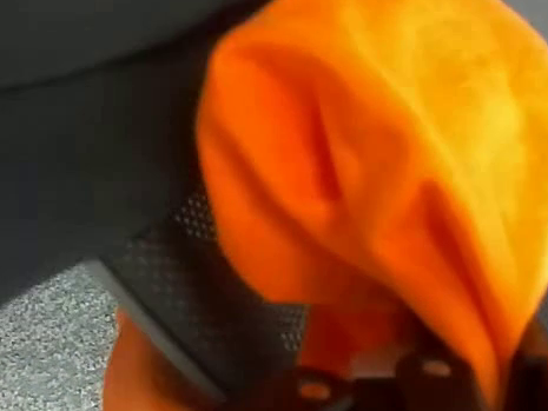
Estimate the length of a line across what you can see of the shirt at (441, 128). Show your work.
Actual span ≈ 6.6 cm
Endpoints: (286, 302), (531, 28)
Span in pixels = √((531 − 286)² + (302 − 28)²) = 368 px
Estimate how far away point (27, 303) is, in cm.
128.6
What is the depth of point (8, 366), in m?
1.309
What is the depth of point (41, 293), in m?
1.287
